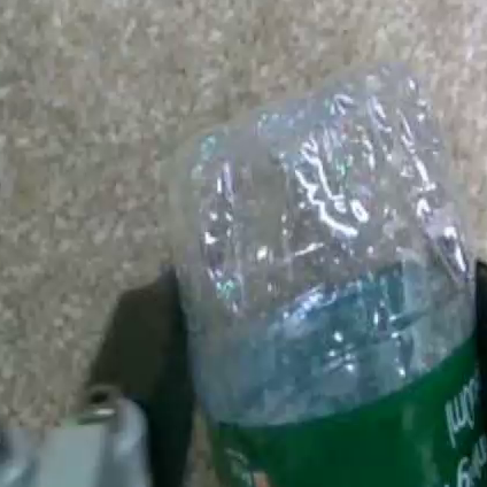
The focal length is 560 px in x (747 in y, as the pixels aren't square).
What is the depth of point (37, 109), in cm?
12.4
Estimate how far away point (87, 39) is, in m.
0.13
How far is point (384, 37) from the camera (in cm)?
15.4
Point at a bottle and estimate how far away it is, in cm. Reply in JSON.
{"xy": [342, 337], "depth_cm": 9.9}
